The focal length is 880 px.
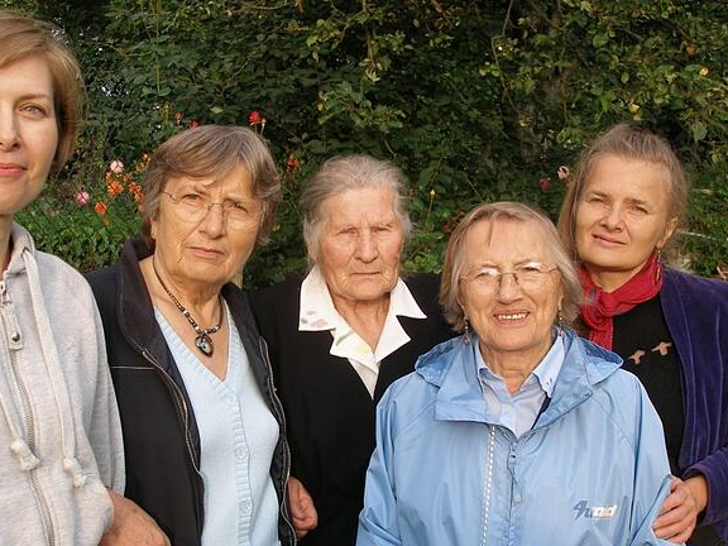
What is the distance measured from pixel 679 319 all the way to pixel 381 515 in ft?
3.46

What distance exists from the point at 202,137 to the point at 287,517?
1.16 metres

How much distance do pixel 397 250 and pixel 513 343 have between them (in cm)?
71

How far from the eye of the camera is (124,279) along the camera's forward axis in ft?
8.01

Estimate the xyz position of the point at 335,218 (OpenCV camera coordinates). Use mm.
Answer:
(-95, -182, 2896)

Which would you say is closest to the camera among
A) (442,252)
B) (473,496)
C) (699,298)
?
(473,496)

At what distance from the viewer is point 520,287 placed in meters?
2.33

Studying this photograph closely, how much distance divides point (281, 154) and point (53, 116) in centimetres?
286

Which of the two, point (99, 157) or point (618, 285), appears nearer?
point (618, 285)

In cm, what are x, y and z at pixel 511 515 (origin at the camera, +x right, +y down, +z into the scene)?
(36, 60, 218)

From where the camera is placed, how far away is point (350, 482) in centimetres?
279

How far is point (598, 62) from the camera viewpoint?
454 centimetres

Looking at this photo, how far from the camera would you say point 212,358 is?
252 centimetres

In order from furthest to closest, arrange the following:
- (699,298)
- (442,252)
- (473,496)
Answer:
(442,252) > (699,298) > (473,496)

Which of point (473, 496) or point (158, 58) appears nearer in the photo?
point (473, 496)

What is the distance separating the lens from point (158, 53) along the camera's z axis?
14.5 feet

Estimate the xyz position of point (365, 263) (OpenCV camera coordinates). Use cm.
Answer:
(1, -3, 286)

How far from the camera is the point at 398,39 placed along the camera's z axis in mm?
4222

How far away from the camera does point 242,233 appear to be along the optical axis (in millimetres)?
2576

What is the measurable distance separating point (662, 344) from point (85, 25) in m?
7.35

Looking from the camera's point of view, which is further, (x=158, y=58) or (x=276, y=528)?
(x=158, y=58)

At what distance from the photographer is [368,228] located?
2.87 metres

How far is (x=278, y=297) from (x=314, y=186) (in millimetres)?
401
